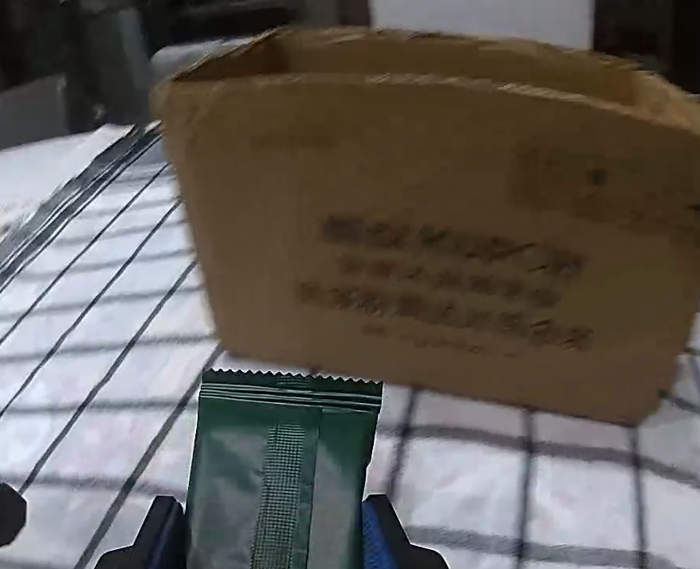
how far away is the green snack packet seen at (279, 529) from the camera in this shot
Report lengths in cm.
about 10.5 cm
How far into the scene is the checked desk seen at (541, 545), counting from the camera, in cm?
about 17.3 cm
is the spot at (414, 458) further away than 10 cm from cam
yes
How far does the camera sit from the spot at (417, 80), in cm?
about 15.2 cm
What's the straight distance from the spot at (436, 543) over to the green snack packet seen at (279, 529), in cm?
about 10.1 cm
